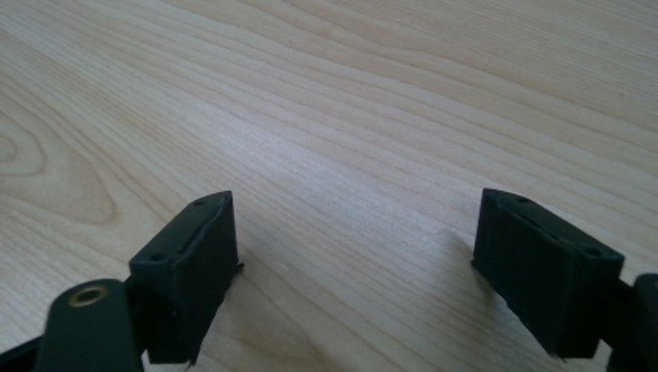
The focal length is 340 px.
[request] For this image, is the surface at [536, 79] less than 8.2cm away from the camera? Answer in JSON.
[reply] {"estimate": false}
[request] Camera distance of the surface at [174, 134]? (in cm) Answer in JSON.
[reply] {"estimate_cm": 13}
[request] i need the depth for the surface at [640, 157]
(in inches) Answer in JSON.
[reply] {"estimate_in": 5}
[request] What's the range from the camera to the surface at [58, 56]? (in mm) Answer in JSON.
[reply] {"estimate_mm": 150}
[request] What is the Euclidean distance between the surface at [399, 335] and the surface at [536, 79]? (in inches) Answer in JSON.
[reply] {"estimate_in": 5}
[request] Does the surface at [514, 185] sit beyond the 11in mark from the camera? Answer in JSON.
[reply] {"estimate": false}
